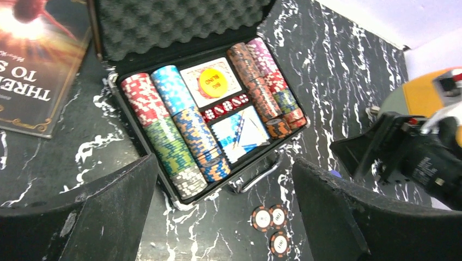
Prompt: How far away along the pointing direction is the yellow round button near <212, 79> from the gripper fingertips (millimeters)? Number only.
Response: 223

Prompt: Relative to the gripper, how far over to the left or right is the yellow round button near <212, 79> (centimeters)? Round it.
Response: left: 2

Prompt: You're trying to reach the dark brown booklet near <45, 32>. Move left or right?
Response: left

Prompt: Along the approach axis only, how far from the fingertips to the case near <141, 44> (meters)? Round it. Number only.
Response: 0.21

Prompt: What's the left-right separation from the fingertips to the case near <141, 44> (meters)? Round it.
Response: left: 0.11

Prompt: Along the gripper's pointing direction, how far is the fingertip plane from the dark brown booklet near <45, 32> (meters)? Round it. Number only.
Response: 0.21

